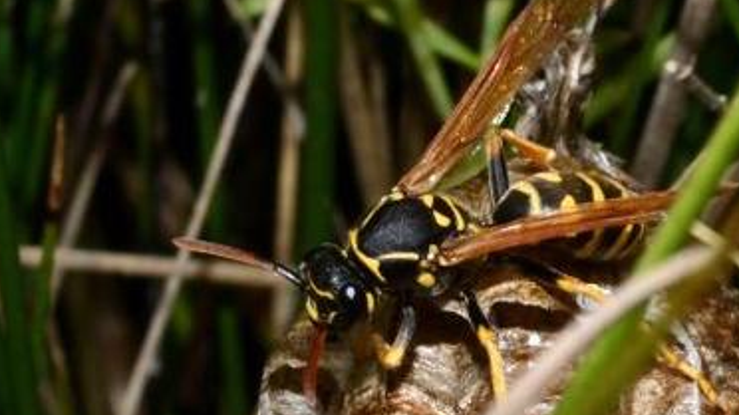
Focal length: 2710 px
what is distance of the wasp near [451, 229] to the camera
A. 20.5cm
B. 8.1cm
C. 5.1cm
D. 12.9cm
D. 12.9cm
